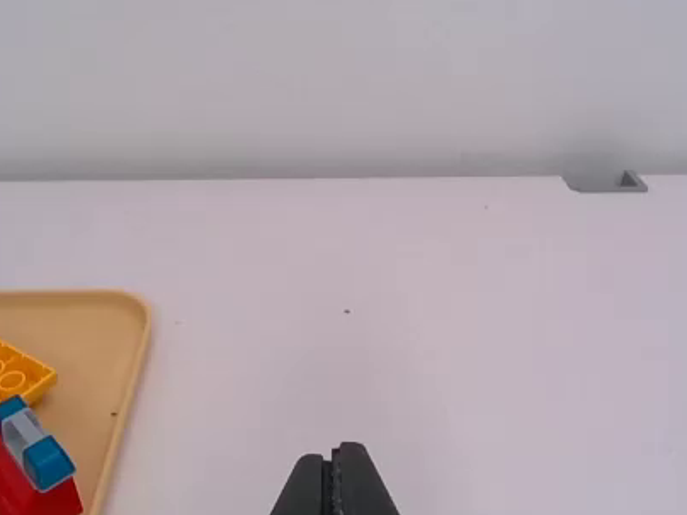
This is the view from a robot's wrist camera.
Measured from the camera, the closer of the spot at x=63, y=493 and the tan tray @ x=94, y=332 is the spot at x=63, y=493.
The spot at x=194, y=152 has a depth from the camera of 577 millimeters.
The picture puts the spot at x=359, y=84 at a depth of 550 millimeters.
